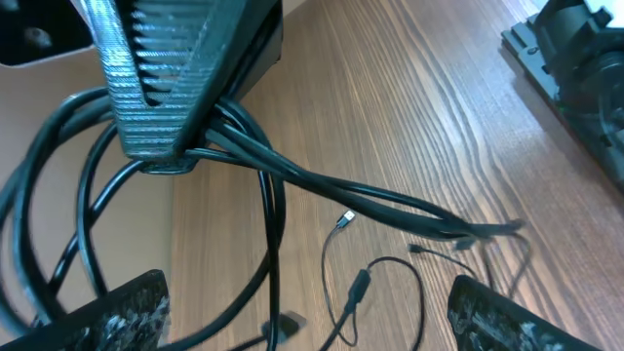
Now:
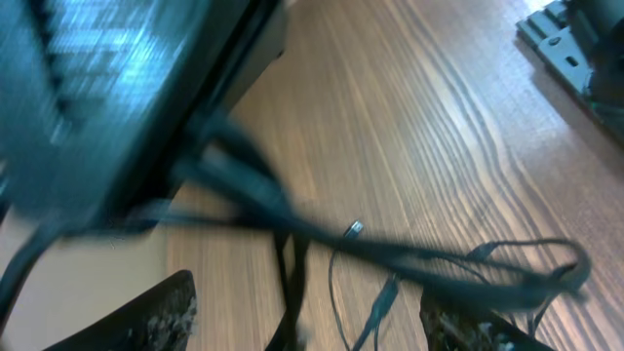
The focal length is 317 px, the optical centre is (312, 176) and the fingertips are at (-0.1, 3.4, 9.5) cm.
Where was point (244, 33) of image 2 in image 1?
[253, 48]
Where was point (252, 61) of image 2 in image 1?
[257, 66]
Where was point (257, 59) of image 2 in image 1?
[261, 65]
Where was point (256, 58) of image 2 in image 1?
[261, 64]
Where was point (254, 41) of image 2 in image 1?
[260, 52]
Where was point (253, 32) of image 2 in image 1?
[259, 47]
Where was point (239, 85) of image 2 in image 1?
[247, 83]
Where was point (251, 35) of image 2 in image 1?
[257, 49]
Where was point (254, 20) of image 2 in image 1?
[260, 39]
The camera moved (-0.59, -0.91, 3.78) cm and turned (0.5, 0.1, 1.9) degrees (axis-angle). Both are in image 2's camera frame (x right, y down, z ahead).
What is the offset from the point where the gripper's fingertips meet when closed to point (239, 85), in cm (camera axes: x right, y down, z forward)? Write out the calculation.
Same point in image 1: (247, 83)
Lens distortion: small
With the camera's turn undone = (247, 83) rotated by (-0.5, -0.1, -1.9) degrees = (244, 88)
Disparity in x = 244 − 239 = 5 px, too small to triangulate
Depth ≈ 8.0 cm
Right of the camera = (x − centre x) × depth / focal length = (239 − 312) × 8.0 / 317 = -1.8 cm
Down from the camera = (y − centre y) × depth / focal length = (85 − 176) × 8.0 / 317 = -2.3 cm
Offset = (right, down, depth) − fingertips = (-1.8, -2.3, 8.0) − (-0.1, 3.4, 9.5) = (-1.7, -5.7, -1.5) cm
Between the fingers? no
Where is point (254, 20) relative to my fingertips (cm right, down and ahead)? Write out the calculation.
Same point in image 1: (260, 39)
Lens distortion: small
With the camera's turn undone = (260, 39) rotated by (-0.5, -0.1, -1.9) degrees = (255, 44)
Disparity in y = 44 − 20 = 24 px
Pixels from centre = 44 − 176 = -132 px
Depth = (focal length × move down − pixels from centre × move ahead) / disparity = (317 × (-0.91) − (-132) × 3.78) / 24 = (-288.47 − (-498.96)) / 24 = 210.49 / 24 = 8.8 cm
Right of the camera = (x − centre x) × depth / focal length = (254 − 312) × 8.8 / 317 = -1.6 cm
Down from the camera = (y − centre y) × depth / focal length = (20 − 176) × 8.8 / 317 = -4.3 cm
Offset = (right, down, depth) − fingertips = (-1.6, -4.3, 8.8) − (-0.1, 3.4, 9.5) = (-1.5, -7.7, -0.7) cm
Between the fingers? no
